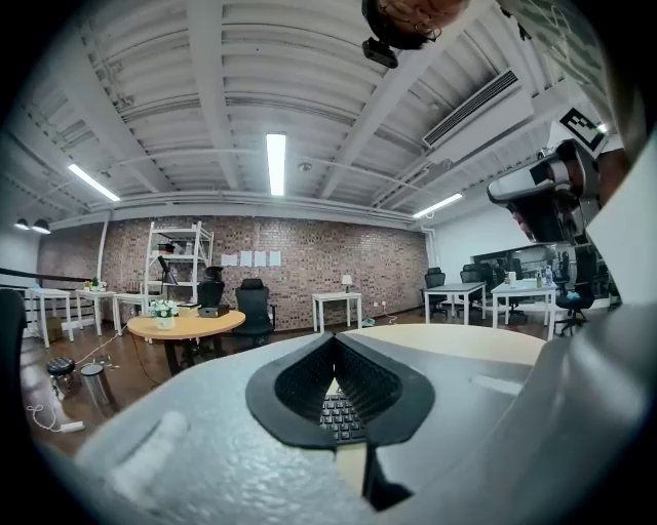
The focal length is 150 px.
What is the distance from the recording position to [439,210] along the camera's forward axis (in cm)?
333.4

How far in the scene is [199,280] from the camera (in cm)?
232.5

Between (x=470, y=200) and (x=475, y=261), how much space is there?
1.568 metres

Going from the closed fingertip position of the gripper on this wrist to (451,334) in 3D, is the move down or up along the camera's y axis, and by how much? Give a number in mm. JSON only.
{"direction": "down", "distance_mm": 312}

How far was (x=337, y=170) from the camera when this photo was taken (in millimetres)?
2178

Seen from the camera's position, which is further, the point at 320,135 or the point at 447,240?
the point at 447,240

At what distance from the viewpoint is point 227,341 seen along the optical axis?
2086 millimetres

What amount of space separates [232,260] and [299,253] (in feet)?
4.246

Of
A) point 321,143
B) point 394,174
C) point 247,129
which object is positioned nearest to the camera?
point 247,129

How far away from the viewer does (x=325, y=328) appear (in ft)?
9.733

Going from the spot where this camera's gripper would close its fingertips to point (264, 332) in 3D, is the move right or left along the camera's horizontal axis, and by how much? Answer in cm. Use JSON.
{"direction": "left", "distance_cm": 84.4}

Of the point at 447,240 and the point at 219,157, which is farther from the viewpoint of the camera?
the point at 447,240

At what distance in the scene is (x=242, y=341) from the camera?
215.9cm

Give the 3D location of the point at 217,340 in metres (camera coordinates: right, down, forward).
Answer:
(-0.958, 0.693, 1.027)

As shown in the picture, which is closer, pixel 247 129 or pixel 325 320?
pixel 247 129

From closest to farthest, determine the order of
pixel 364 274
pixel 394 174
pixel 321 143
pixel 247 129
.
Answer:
1. pixel 247 129
2. pixel 321 143
3. pixel 394 174
4. pixel 364 274

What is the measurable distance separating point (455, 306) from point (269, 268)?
4.744 metres

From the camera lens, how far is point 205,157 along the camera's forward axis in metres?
1.761

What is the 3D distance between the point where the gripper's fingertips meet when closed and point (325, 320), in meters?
3.208

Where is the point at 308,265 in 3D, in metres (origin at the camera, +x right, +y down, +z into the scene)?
(-0.476, 0.139, 3.109)

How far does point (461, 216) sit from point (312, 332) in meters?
4.648

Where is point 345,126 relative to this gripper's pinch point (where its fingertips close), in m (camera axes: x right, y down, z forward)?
(0.164, -1.751, 1.525)

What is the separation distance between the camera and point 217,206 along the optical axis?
256.4 centimetres

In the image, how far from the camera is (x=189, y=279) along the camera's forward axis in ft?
7.363

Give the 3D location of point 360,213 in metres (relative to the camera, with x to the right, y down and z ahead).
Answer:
(0.661, -1.024, 3.448)

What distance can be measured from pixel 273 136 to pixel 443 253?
474.7 centimetres

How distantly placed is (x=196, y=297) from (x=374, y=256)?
3.617 metres
